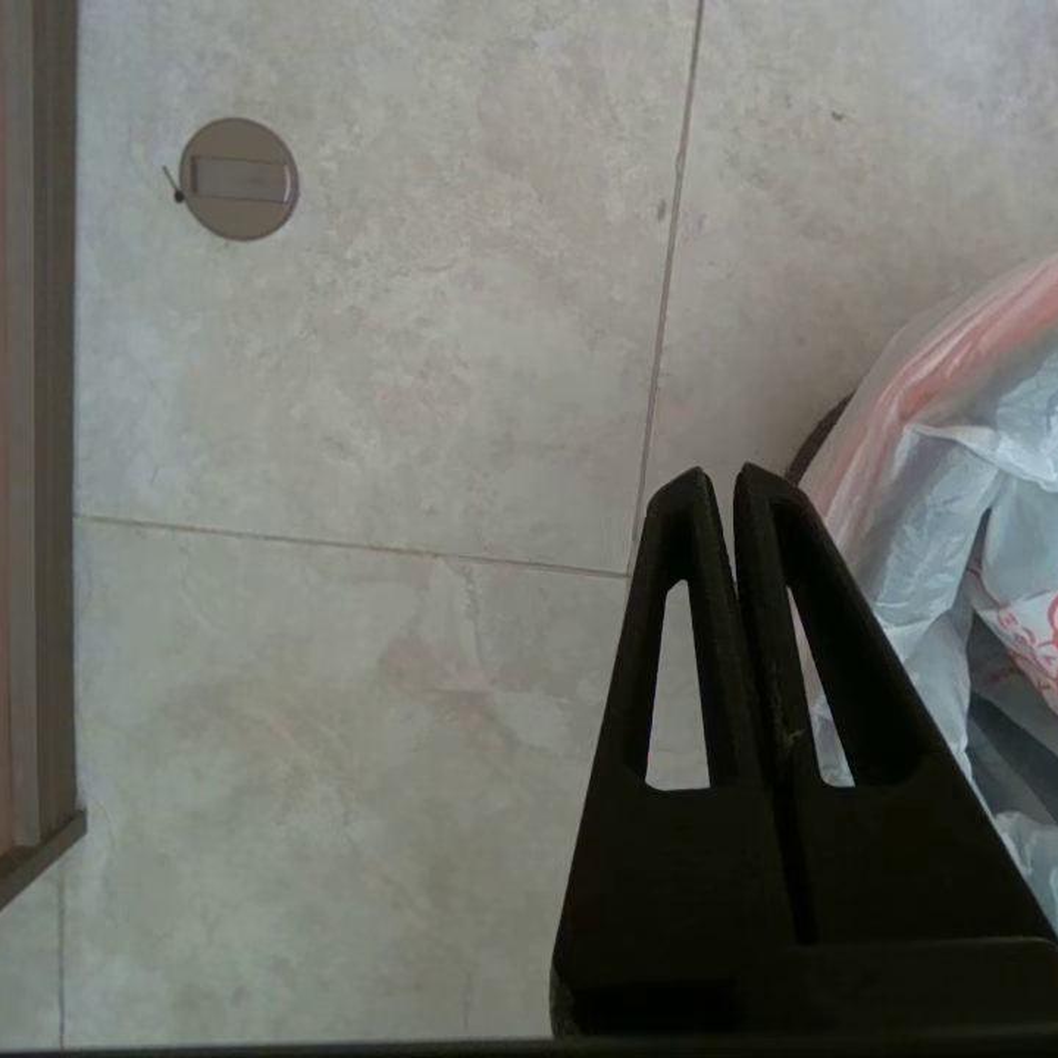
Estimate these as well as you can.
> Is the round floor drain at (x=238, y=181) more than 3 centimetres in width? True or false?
True
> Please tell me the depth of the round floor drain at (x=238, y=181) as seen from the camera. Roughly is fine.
49 centimetres
